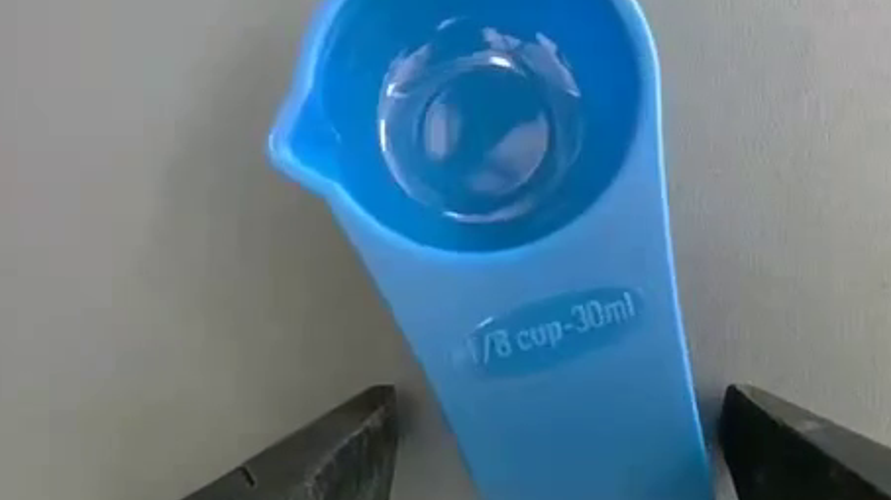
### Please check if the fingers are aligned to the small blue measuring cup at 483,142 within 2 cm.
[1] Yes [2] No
[2]

